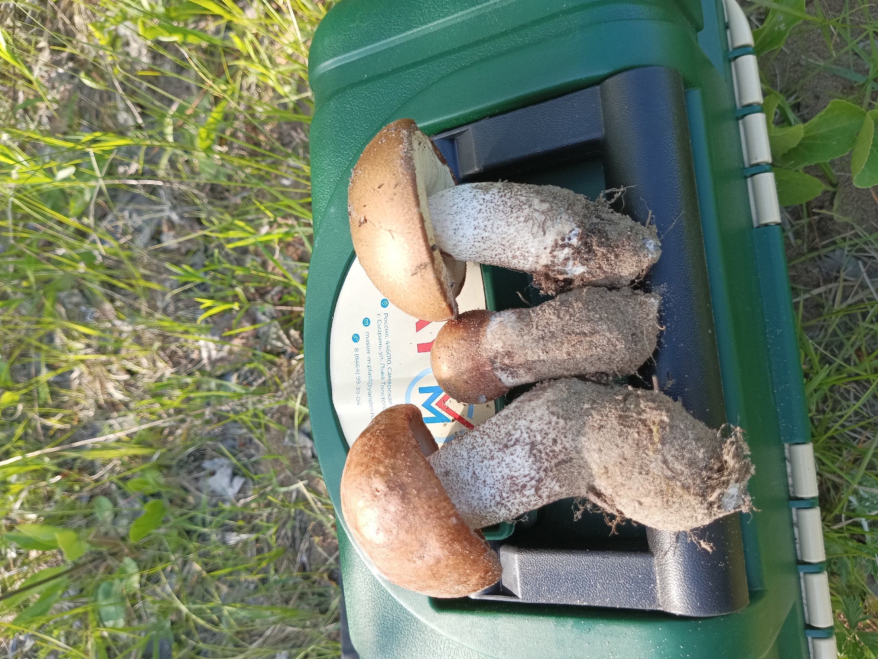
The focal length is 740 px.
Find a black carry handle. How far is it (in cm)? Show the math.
Position in the image: (687, 339)
Endpoints: (600, 84), (657, 607)
Apparent span = √((657 − 600)² + (607 − 84)²) = 526 px
Real span ≈ 16.7 cm
Depth = focal length × real span ÷ apparent span = 740 × 16.7 ÷ 526 = 23.5 cm
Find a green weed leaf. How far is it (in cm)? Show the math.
Position in the image: (825, 135)
Endpoints: (785, 167), (861, 108)
Apparent span = √((861 − 785)² + (167 − 108)²) = 96 px
Real span ≈ 3.9 cm
Depth = focal length × real span ÷ apparent span = 740 × 3.9 ÷ 96 = 30.1 cm
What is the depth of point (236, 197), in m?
0.424
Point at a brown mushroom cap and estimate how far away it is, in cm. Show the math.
Position in the image: (402, 222)
Endpoints: (386, 126), (422, 317)
Apparent span = √((422 − 386)² + (317 − 126)²) = 194 px
Real span ≈ 5.8 cm
Depth = focal length × real span ÷ apparent span = 740 × 5.8 ÷ 194 = 22.1 cm
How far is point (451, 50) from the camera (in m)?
0.279
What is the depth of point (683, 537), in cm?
22.5
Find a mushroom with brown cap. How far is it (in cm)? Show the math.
Position in the image: (531, 476)
Endpoints: (342, 508), (742, 441)
Apparent span = √((742 − 342)² + (508 − 441)²) = 406 px
Real span ≈ 12.0 cm
Depth = focal length × real span ÷ apparent span = 740 × 12.0 ÷ 406 = 21.9 cm
